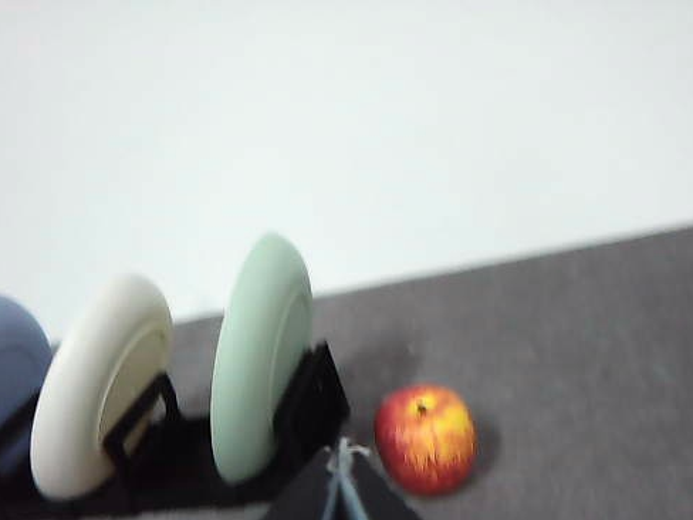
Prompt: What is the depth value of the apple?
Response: 425 mm

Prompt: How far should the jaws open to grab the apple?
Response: 69 mm

